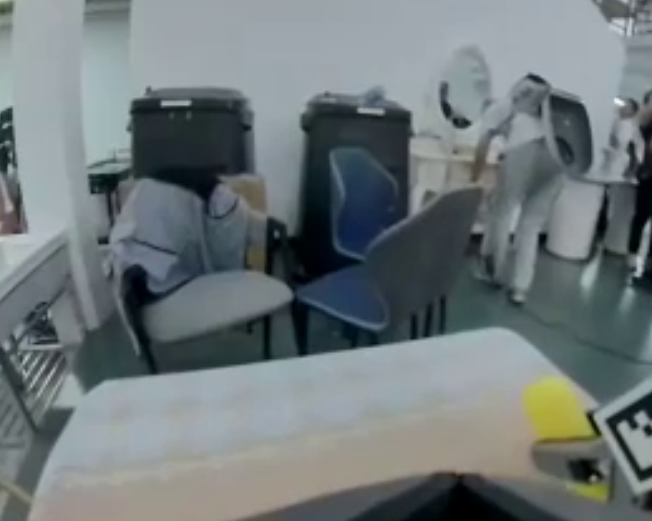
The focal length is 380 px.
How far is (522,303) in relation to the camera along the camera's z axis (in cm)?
208.4

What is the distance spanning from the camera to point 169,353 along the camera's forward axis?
1668mm

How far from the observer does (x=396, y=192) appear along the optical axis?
6.172 feet

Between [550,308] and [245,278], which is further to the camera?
[550,308]

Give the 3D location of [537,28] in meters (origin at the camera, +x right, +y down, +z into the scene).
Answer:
(1.610, -1.996, 2.567)

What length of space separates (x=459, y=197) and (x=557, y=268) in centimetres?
227.5

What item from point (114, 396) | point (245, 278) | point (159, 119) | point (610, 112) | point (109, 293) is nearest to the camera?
point (114, 396)

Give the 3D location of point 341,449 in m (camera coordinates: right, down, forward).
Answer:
(0.008, 0.195, 0.373)

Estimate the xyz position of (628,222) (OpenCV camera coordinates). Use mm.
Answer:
(2825, -423, 2850)

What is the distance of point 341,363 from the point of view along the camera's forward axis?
1.646 feet

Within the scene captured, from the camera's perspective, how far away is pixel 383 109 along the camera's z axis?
1828 mm

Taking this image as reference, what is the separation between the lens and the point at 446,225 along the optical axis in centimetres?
95.6

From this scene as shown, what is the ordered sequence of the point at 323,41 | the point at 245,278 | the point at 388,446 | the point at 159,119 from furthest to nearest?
the point at 323,41 > the point at 159,119 > the point at 245,278 > the point at 388,446

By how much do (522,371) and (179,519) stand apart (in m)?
0.442

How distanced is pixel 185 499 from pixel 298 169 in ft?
8.141

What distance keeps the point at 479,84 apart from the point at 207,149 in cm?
208.9

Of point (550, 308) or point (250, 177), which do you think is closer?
point (250, 177)

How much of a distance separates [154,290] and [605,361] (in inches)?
76.56

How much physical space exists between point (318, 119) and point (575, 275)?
2.183 metres

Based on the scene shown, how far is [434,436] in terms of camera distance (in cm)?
37.6

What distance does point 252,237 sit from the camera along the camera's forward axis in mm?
1369

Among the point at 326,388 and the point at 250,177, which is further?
the point at 250,177

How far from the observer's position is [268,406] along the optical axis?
1.433ft
